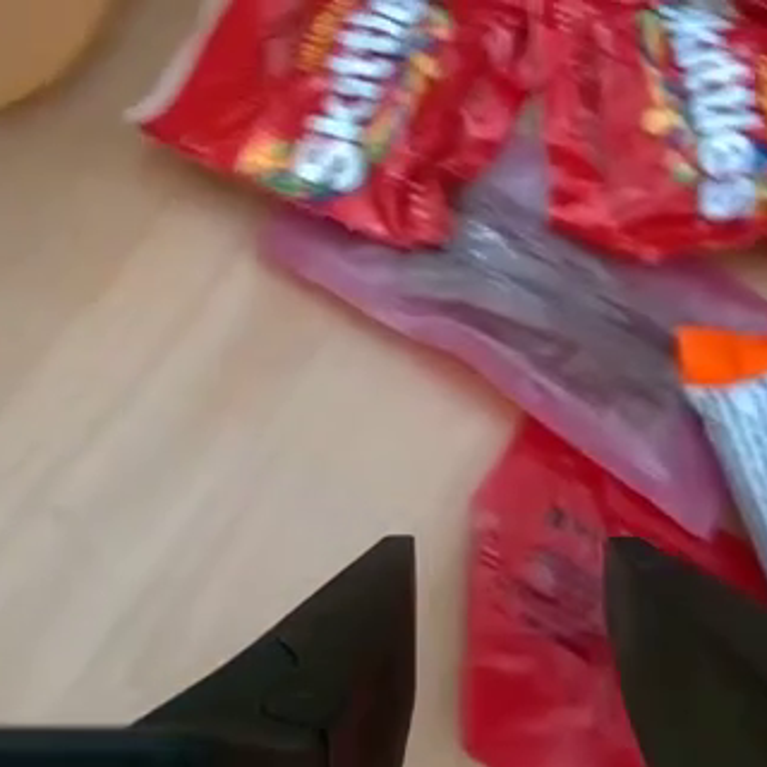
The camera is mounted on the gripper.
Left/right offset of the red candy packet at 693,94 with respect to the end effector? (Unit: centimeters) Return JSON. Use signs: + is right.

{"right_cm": 4.5}

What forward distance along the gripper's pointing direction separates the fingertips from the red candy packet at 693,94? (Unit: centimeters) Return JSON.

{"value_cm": 8.4}

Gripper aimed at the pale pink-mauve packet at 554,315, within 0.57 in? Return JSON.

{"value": false}

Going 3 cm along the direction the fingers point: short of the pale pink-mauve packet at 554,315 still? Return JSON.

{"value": true}

